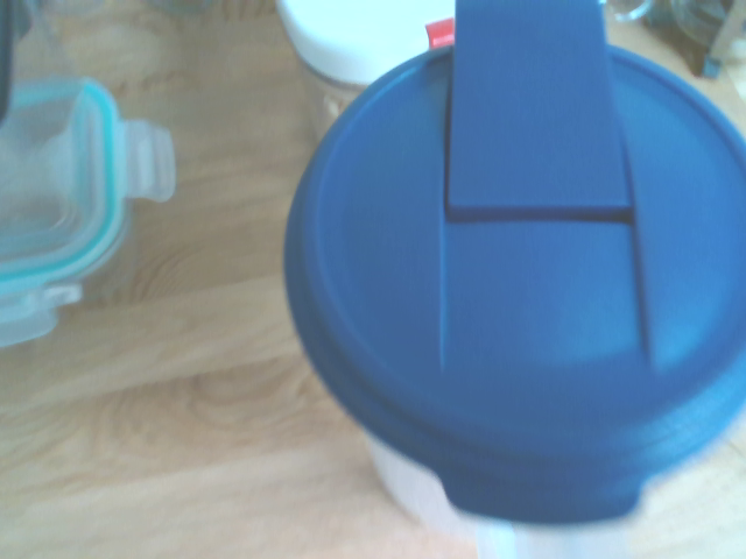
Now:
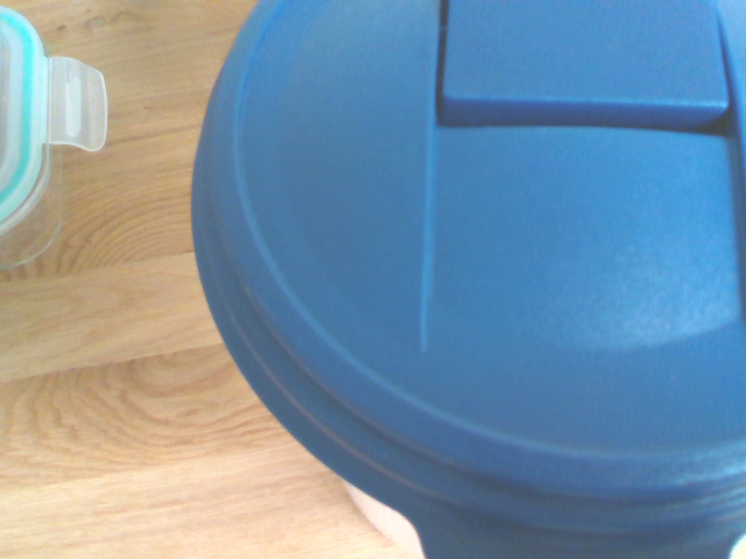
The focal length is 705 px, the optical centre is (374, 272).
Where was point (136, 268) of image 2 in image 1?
[197, 297]
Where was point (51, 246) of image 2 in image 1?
[125, 279]
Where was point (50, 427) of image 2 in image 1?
[130, 435]
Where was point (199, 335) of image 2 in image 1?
[252, 353]
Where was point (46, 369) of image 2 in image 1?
[125, 384]
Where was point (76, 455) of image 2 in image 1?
[153, 457]
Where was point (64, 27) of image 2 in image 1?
[126, 84]
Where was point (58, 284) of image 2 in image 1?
[132, 312]
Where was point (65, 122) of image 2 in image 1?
[140, 178]
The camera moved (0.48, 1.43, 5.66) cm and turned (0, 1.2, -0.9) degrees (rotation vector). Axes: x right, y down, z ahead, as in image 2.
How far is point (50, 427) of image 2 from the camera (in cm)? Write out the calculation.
Same point in image 1: (130, 435)
Lens distortion: small
Corrected for the turn = (130, 435) rotated by (0, -1.2, 0.9) degrees = (111, 432)
Disparity in x = 111 - 50 = 61 px
Pixels from centre = 111 - 374 = -263 px
Depth = (focal length * move right - pixels from centre * move ahead) / disparity = (705 * 0.48 - (-263) * 5.66) / 61 = (338.4 - (-1488.58)) / 61 = 1826.98 / 61 = 30.0 cm
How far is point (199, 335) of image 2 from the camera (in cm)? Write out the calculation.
Same point in image 1: (252, 353)
Lens distortion: small
Corrected for the turn = (252, 353) rotated by (0, -1.2, 0.9) degrees = (235, 351)
Disparity in x = 235 - 199 = 36 px
Pixels from centre = 235 - 374 = -139 px
Depth = (focal length * move right - pixels from centre * move ahead) / disparity = (705 * 0.48 - (-139) * 5.66) / 36 = (338.4 - (-786.74)) / 36 = 1125.14 / 36 = 31.3 cm
